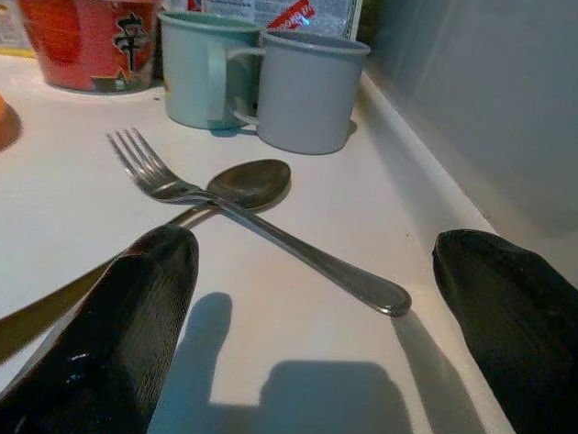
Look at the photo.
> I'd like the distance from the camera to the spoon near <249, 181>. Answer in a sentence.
I'd say 20.8 centimeters.
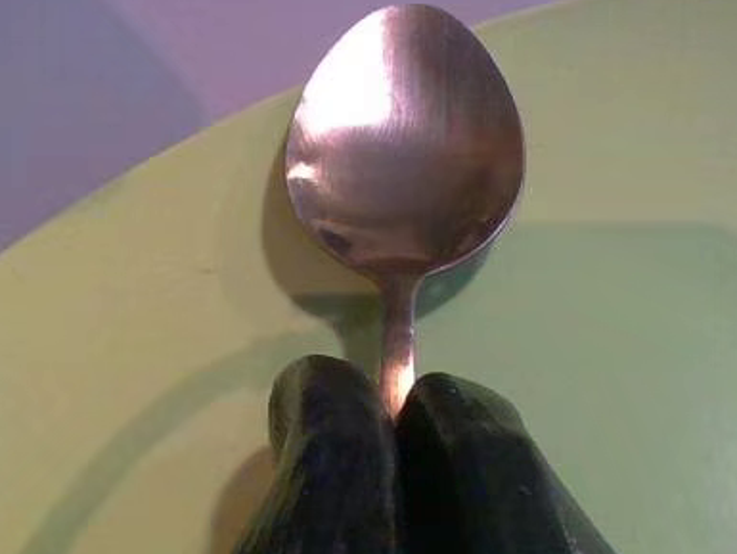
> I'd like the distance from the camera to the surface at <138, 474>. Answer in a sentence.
I'd say 10.4 centimeters.
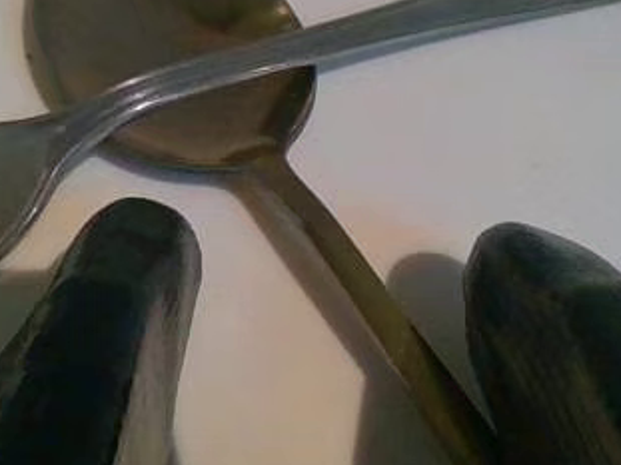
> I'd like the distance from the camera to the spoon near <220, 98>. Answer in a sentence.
I'd say 13.1 centimeters.
